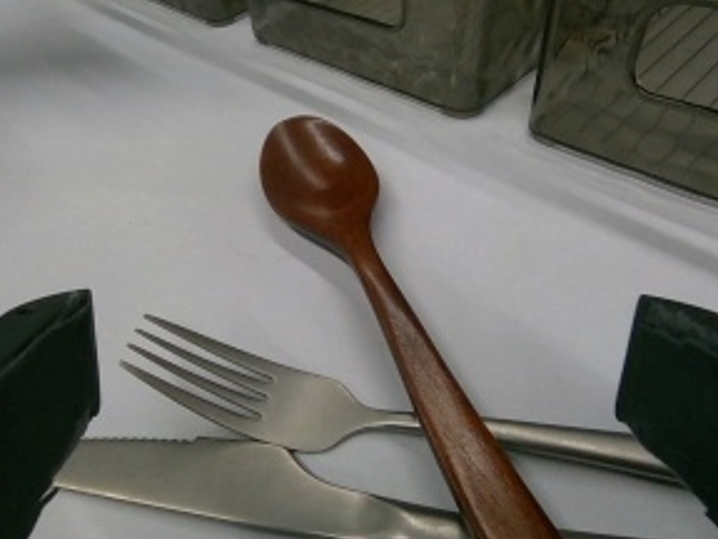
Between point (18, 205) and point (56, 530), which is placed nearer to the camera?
point (56, 530)

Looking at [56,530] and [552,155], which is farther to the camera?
[552,155]

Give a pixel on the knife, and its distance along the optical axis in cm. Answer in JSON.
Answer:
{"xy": [248, 485], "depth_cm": 13.2}

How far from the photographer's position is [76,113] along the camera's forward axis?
271 mm

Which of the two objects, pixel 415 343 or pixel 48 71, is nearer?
pixel 415 343

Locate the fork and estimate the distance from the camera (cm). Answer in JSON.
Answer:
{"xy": [272, 400], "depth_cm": 15.0}

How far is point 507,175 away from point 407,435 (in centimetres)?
11.1

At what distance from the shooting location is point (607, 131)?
0.201 m

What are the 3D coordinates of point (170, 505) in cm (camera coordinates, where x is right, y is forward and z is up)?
(-4.7, 13.1, -5.9)

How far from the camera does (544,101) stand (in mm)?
211

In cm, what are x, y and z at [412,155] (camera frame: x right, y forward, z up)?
(2.1, 22.1, 4.5)

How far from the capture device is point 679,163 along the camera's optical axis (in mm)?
192

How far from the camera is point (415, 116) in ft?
0.785

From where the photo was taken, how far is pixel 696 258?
0.174 m

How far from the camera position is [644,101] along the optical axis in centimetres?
18.7

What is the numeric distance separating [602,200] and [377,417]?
0.112 m

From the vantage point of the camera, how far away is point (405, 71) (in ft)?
0.789

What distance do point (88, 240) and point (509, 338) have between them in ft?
0.516

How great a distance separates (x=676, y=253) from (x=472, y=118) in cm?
9.6
